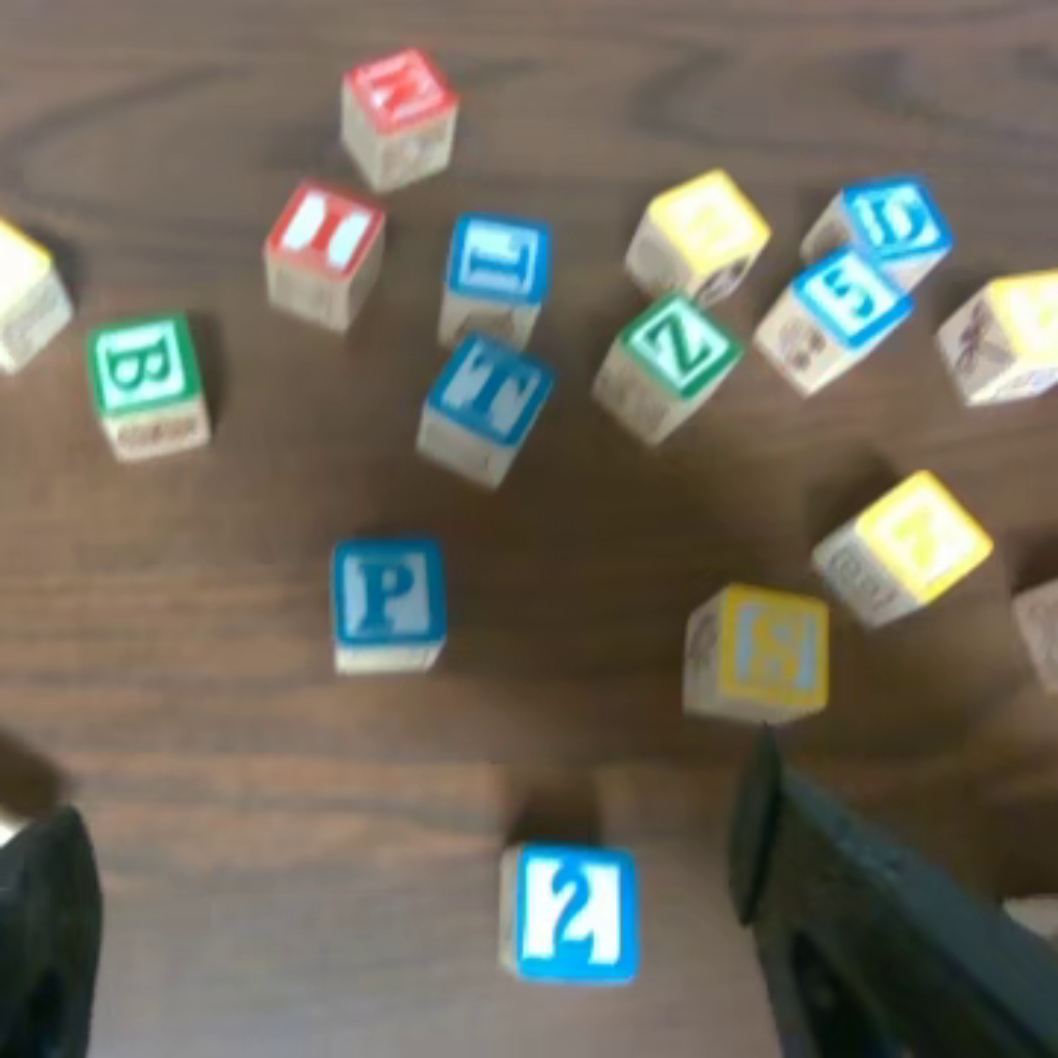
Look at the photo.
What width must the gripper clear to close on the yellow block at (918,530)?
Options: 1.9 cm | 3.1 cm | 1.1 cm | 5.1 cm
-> 3.1 cm
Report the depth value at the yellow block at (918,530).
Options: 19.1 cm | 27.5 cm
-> 27.5 cm
